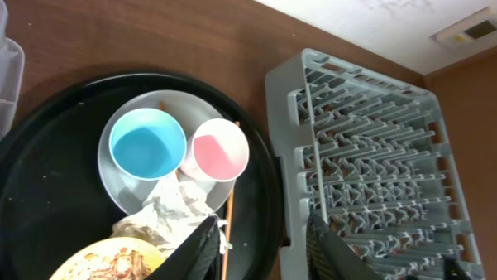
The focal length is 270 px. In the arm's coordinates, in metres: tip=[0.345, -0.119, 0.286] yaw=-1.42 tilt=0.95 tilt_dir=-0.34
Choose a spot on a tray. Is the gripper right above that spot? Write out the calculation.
Tray: pixel (50, 151)
Where the gripper would land: (136, 228)
Gap right in the image ≈ -0.099 m
Gap up in the image ≈ 0.081 m
Image right, in the arm's axes = (cos(yaw), sin(yaw)) = (cos(-1.42), sin(-1.42)) = (0.150, -0.989)
Image up, in the arm's axes = (-sin(yaw), cos(yaw)) = (0.989, 0.150)
Move = gap right * image right + gap up * image up = -0.099 * (0.150, -0.989) + 0.081 * (0.989, 0.150) = (0.065, 0.110) m
Target = tip + move = (0.345, -0.119) + (0.065, 0.110) = (0.410, -0.009) m
Distance to move = sqrt(0.065^2 + 0.110^2) = 0.128 m
Lined up (within 0.02 m)? 0.128 >= 0.02, so no
